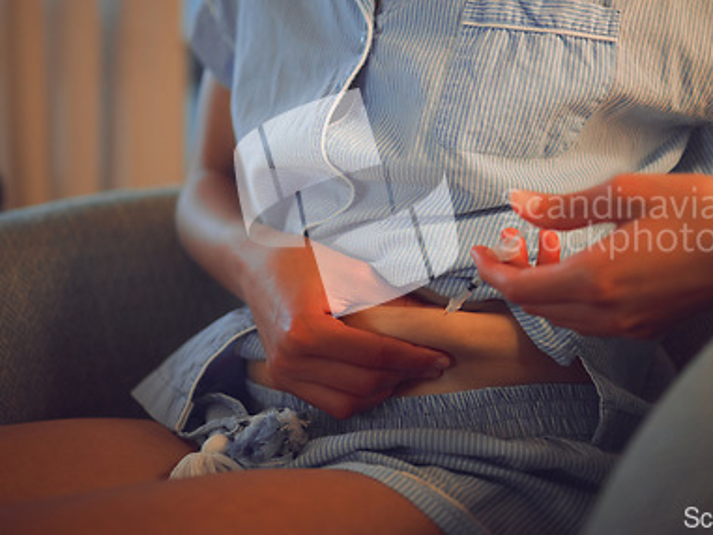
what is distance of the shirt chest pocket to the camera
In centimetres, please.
84.1
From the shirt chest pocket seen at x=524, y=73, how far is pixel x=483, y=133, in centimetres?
4.9
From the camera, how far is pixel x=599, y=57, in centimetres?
83.2
